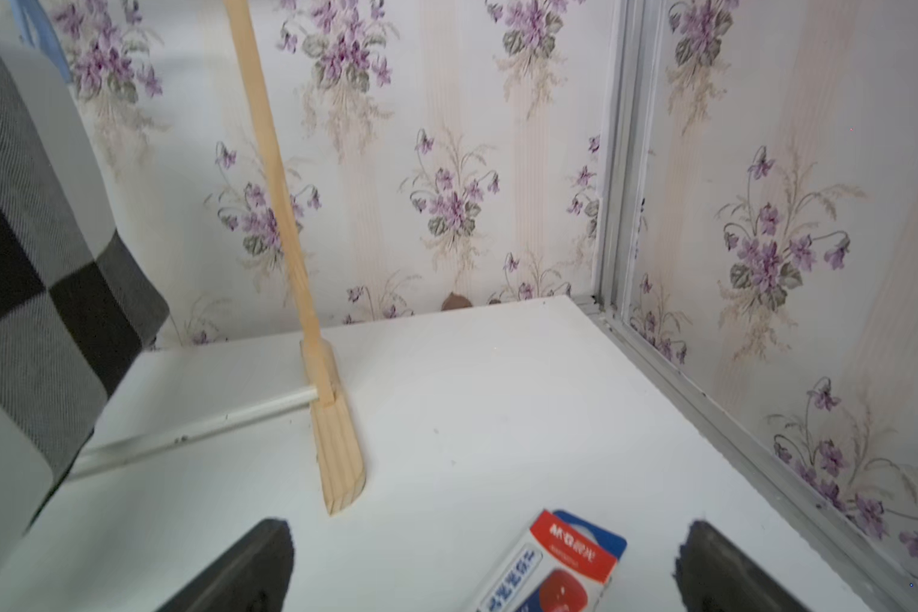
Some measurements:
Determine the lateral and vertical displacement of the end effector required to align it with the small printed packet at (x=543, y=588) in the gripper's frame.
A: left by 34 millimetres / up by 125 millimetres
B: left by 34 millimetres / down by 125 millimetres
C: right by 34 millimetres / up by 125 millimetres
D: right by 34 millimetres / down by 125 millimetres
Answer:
D
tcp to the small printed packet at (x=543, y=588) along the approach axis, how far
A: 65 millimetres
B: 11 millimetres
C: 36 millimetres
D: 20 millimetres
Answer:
A
